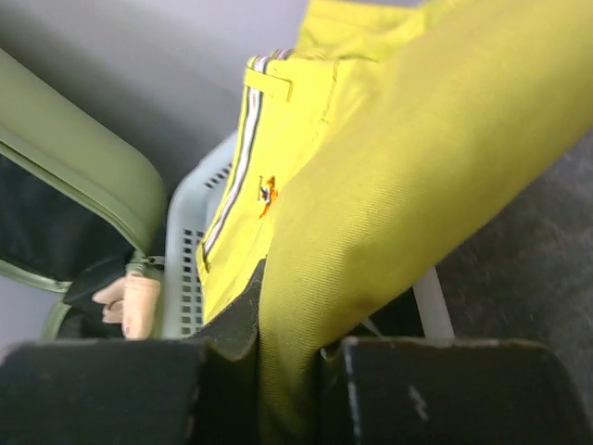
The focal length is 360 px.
Prompt: From the camera, how far is the point at (85, 222), in centimeters? Answer in a sentence.
Response: The estimated depth of the point at (85, 222) from the camera is 42 centimetres.

Prompt: Length of the straight line joining the point at (161, 267) and the point at (349, 287), in centimeters? Answer in a sentence.
Response: The direct distance between the point at (161, 267) and the point at (349, 287) works out to 35 centimetres.

Prompt: How far off is the point at (498, 81) from whoever took this picture, in centimeters? Answer in a sentence.
Response: From where the picture was taken, the point at (498, 81) is about 9 centimetres away.

Prompt: Say how far the point at (24, 31) is from the point at (90, 306). (in centimeters) Answer in a sentence.
Response: In the real scene, the point at (24, 31) and the point at (90, 306) are separated by 38 centimetres, point to point.

Prompt: Is the point at (161, 267) nearer than 60 centimetres to the camera or not?
Response: yes

Prompt: what depth is the point at (155, 322) at
(in centimeters) Answer in a sentence.
Response: The depth of the point at (155, 322) is 35 centimetres.

Prompt: the depth at the point at (90, 306), in centimeters? Answer in a sentence.
Response: The depth of the point at (90, 306) is 56 centimetres.

Prompt: What's the depth of the point at (349, 287) in this frame, in centimeters? Answer in a sentence.
Response: The point at (349, 287) lies at roughly 8 centimetres from the camera.

